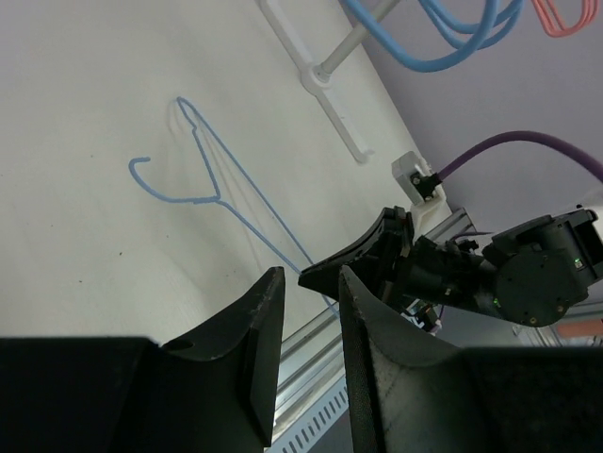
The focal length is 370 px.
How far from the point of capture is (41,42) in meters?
0.43

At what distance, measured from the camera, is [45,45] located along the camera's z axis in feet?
1.42

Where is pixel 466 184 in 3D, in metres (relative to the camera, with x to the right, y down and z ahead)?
(0.375, -0.099, 0.856)

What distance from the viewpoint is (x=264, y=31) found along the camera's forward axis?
670 mm

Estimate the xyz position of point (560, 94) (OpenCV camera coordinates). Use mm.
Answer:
(477, -248, 683)

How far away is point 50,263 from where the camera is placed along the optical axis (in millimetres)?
368

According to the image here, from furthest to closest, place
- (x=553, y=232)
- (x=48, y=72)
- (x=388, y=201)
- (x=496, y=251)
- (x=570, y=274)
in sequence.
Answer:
(x=388, y=201) > (x=48, y=72) > (x=553, y=232) > (x=496, y=251) > (x=570, y=274)

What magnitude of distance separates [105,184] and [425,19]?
73.2 centimetres

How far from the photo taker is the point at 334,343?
54.2 cm

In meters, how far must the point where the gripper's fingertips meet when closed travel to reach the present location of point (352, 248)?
0.23

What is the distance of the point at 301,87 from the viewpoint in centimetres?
68.1

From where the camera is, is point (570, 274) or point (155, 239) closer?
point (570, 274)

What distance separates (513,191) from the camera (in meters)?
0.79

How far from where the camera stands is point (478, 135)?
80.2 cm

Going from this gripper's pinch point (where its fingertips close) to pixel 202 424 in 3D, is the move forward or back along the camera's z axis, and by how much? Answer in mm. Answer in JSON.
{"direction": "back", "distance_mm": 96}

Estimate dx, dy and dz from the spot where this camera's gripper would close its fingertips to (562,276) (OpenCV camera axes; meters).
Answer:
(0.191, 0.018, 0.124)

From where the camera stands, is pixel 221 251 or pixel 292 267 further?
pixel 292 267

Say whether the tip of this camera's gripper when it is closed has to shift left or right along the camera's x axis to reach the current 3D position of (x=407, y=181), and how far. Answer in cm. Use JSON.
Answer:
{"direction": "right", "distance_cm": 8.7}

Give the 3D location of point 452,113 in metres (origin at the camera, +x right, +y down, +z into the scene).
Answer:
(0.329, -0.254, 0.822)

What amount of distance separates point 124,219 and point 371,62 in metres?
0.70

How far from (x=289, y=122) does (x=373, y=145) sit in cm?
20.5

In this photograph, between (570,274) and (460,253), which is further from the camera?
(460,253)

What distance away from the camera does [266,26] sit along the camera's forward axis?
2.225 ft

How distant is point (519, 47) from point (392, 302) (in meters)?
0.64

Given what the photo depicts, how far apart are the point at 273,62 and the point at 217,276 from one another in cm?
41.0

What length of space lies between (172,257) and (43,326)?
0.14 m

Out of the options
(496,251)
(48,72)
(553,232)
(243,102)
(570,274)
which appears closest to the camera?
(570,274)
